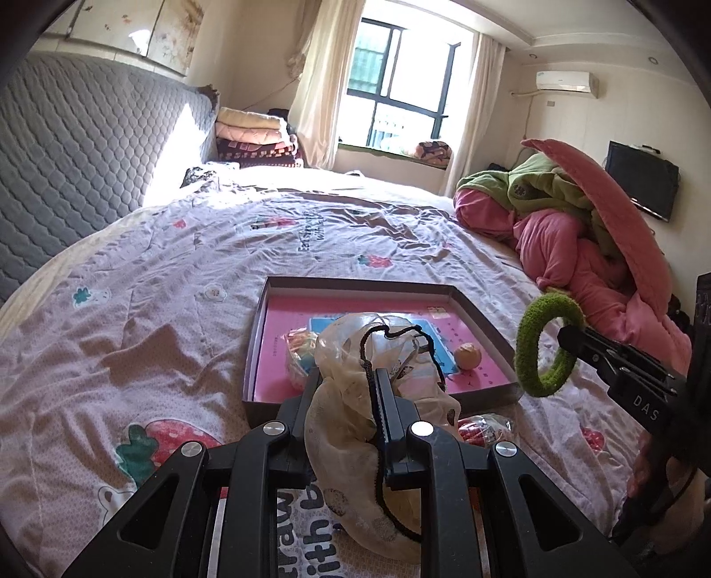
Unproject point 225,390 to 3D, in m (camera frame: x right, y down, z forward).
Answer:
(-0.122, 0.082, 0.236)

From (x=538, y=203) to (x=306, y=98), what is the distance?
228.4 centimetres

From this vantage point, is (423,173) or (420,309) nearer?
(420,309)

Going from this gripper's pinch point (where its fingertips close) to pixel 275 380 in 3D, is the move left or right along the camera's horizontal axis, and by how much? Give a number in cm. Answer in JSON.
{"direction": "left", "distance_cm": 7.4}

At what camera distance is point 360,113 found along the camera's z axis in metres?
2.864

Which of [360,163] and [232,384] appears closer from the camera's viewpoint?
[232,384]

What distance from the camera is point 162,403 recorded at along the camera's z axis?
0.640 feet

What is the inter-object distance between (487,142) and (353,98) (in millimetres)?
1731

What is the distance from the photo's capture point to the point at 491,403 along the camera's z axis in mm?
252

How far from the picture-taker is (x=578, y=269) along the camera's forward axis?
1.814ft

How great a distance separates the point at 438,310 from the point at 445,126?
3603 mm

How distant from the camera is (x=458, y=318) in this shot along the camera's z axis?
0.401 m

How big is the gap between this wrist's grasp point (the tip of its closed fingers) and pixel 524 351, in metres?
0.114

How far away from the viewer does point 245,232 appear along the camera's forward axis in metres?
0.548

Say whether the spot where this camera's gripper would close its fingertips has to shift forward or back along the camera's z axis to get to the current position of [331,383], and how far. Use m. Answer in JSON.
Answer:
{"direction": "back", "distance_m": 0.029}

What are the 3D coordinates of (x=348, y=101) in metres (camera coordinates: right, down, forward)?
(-0.036, -2.541, 2.737)

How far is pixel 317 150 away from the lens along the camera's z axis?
2.301 meters

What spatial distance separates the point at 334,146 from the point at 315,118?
0.354 m

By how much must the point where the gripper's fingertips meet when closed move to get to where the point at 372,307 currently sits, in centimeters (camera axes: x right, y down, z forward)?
(3.0, -3.2, 26.8)

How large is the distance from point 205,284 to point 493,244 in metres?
0.910

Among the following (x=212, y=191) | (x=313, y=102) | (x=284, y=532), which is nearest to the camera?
(x=284, y=532)

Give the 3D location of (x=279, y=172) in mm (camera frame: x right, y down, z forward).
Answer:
(-394, -725, 1339)

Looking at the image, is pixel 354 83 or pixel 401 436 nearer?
pixel 401 436

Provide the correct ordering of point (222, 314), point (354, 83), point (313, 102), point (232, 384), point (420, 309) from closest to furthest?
point (232, 384) → point (222, 314) → point (420, 309) → point (313, 102) → point (354, 83)

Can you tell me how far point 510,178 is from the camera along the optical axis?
2.811ft

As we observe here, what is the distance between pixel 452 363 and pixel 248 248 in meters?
0.403

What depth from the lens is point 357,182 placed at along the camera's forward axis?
144.7cm
